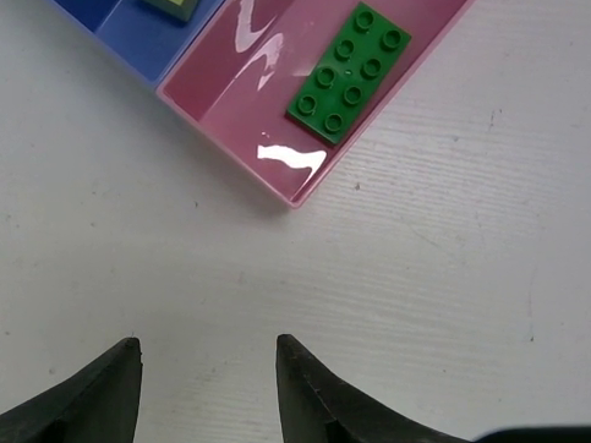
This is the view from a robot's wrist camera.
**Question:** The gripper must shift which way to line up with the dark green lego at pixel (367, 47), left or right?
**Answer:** Right.

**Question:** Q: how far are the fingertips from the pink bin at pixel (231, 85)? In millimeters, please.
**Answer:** 164 millimeters.

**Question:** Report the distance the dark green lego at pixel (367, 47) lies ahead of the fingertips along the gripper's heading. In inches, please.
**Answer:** 6.3 inches.

